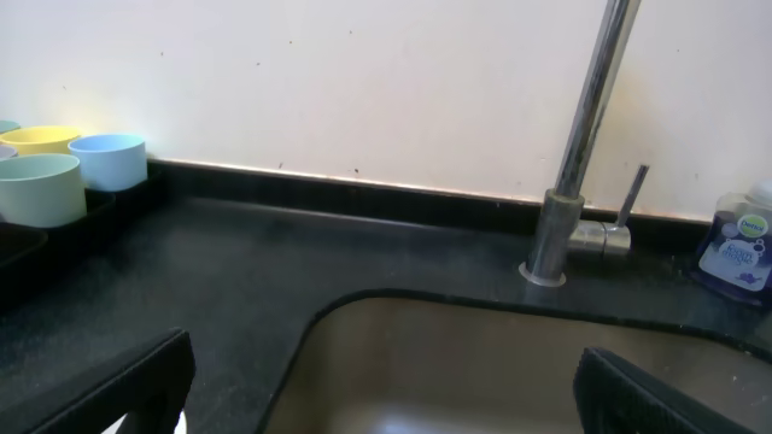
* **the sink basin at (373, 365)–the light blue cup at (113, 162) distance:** 14.6 inches
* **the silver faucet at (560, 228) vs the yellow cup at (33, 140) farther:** the yellow cup
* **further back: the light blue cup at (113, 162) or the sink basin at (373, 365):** the light blue cup
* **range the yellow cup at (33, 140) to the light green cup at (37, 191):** 6.6 inches
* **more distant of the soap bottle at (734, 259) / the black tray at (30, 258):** the soap bottle
